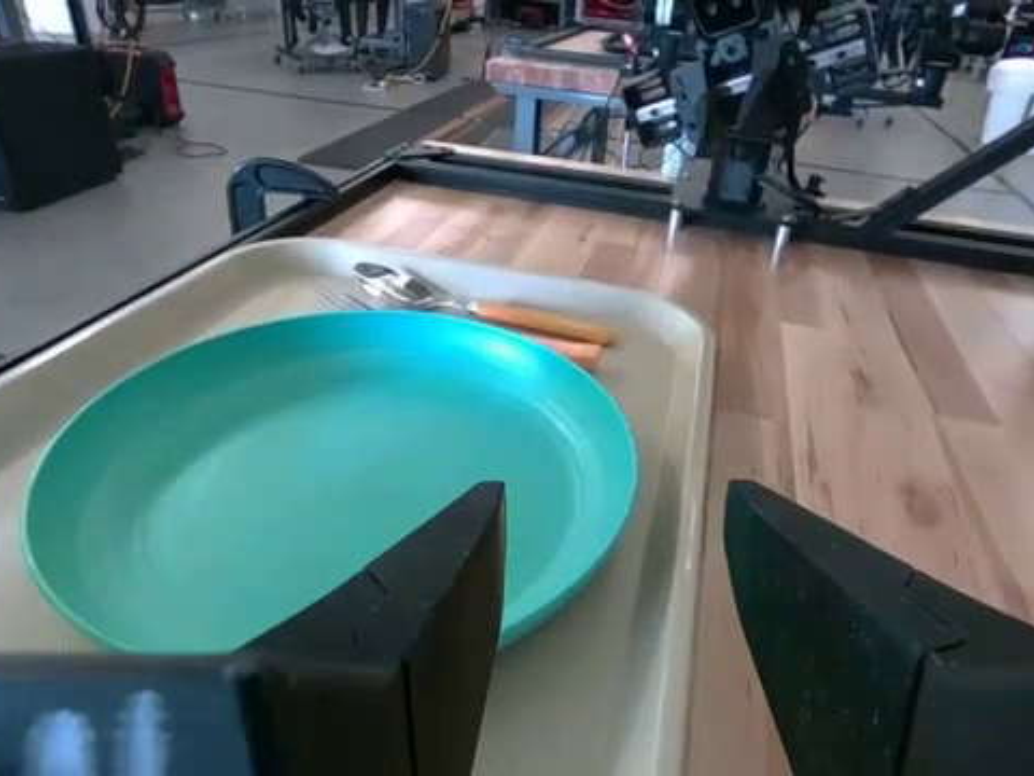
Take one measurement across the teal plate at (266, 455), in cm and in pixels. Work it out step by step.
True size ~ 23.9 cm
Edge pixels: (31, 490), (634, 472)
Size in pixels = sqrt((634 - 31)**2 + (490 - 472)**2) = 603 px
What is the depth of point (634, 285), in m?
0.578
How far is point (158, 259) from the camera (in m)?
2.605
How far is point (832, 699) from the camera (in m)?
0.073
